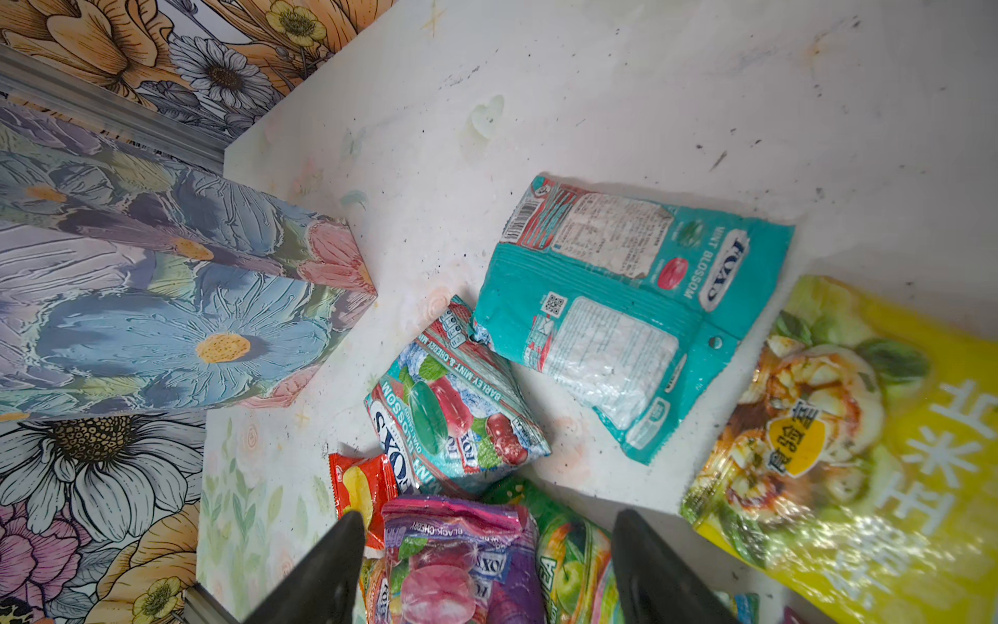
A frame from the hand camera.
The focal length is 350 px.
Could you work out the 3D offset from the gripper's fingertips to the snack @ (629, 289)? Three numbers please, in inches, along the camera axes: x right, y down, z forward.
(2.9, -2.7, 3.6)

